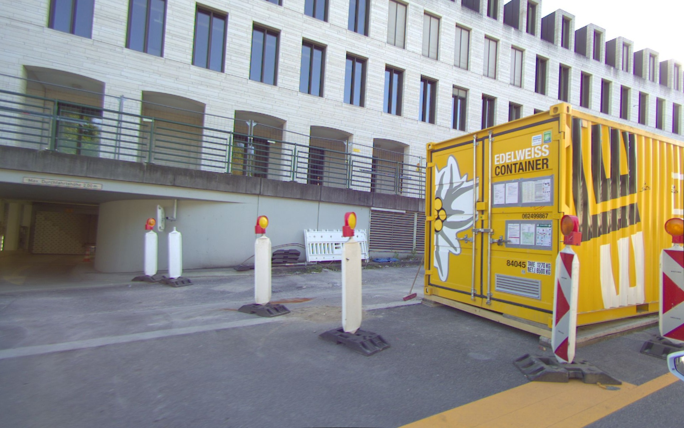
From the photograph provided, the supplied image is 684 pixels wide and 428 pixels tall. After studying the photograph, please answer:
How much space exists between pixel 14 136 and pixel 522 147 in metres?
15.8

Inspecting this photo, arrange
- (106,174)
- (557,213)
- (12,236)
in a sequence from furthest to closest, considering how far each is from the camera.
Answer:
(12,236) → (106,174) → (557,213)

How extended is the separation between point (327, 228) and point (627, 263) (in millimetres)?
8057

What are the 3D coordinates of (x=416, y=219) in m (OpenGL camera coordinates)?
(2.73, -0.10, -13.38)

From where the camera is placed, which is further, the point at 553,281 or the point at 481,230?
the point at 481,230

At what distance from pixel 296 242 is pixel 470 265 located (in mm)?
6684

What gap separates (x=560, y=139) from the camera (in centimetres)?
416

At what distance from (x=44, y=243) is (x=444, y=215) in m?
26.2

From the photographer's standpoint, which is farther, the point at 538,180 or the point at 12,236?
the point at 12,236

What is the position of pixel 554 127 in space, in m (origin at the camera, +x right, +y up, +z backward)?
(2.55, 1.04, -4.25)

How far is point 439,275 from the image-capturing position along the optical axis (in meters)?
5.98

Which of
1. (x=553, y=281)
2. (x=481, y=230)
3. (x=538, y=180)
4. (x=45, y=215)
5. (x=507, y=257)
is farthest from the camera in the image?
(x=45, y=215)

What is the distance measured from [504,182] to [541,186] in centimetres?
56

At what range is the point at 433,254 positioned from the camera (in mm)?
6131

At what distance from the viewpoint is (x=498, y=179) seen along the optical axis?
16.5 ft

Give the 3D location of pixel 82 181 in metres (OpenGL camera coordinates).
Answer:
(-6.35, 0.82, -8.50)

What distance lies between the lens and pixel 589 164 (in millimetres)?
4476

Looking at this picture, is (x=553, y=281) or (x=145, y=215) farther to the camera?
(x=145, y=215)

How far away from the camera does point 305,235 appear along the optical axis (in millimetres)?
11080

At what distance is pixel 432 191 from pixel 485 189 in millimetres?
1111

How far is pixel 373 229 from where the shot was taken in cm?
1249

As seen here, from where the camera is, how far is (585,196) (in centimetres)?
440

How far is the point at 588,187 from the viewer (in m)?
4.50
